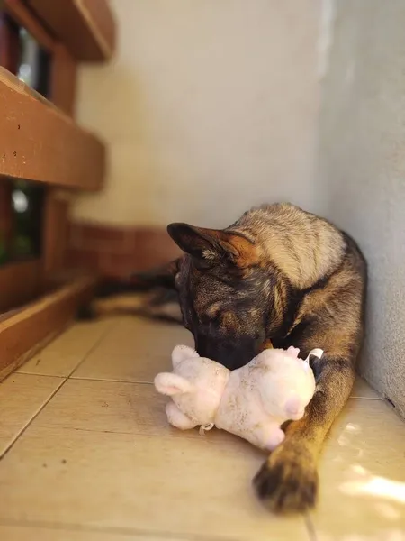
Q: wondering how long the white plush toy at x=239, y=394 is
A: 0.200 meters
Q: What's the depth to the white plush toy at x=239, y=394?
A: 1.014 meters
